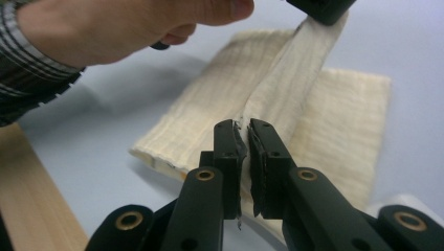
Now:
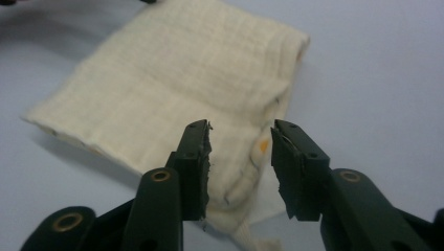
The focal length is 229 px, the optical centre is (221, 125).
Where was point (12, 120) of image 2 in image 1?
[116, 146]
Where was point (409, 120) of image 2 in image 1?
out of view
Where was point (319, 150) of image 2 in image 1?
on the gripper
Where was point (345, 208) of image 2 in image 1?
on the gripper
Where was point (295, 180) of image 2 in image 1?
on the gripper
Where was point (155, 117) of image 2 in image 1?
hidden
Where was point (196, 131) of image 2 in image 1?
on the gripper
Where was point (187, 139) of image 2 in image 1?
on the gripper
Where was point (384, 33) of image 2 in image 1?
out of view
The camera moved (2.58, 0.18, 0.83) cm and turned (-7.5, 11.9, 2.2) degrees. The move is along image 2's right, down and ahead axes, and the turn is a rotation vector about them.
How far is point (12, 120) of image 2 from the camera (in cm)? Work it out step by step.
Match in image 1: (116, 146)
Lens distortion: small
Corrected for the turn = (116, 146) rotated by (7.5, -11.9, -2.2) degrees = (53, 122)
Parallax in x = 53 - 12 = 41 px
Pixels from centre = 53 - 221 = -168 px
Depth = (focal length * move right - pixels from centre * move ahead) / parallax = (229 * 2.58 - (-168) * 0.83) / 41 = (590.82 - (-139.44)) / 41 = 730.26 / 41 = 17.8 cm
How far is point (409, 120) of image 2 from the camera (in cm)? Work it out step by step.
Match in image 1: out of view, so can't triangulate
Depth by eye ~ 15.7 cm
